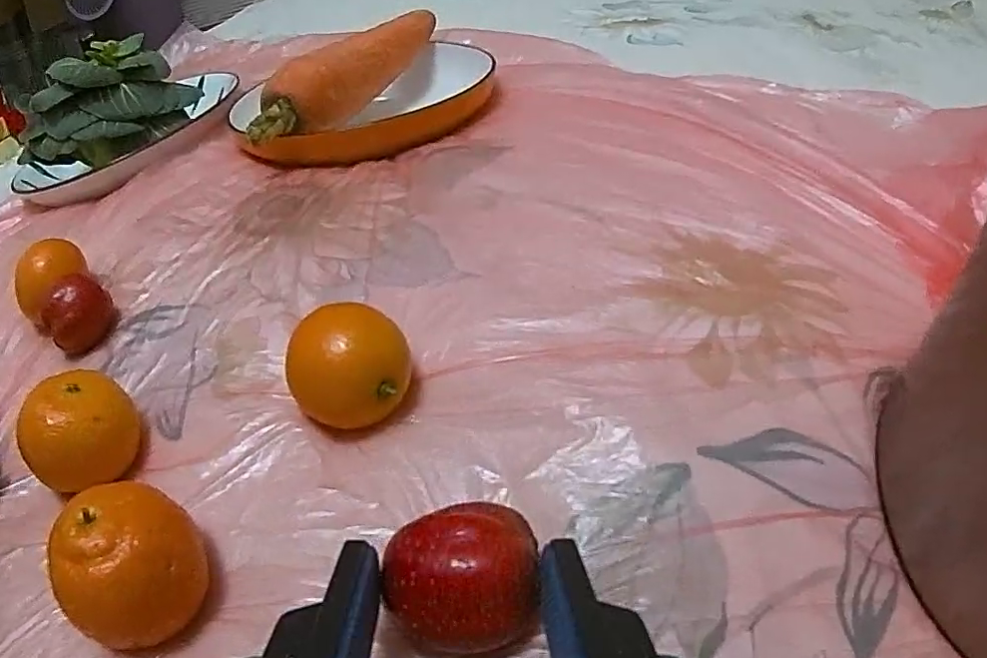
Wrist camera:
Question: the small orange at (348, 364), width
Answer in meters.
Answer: 0.038m

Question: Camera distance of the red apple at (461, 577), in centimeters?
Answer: 11.3cm

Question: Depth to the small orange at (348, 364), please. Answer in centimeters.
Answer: 16.8cm

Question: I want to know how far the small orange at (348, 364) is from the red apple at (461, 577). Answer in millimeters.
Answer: 76mm

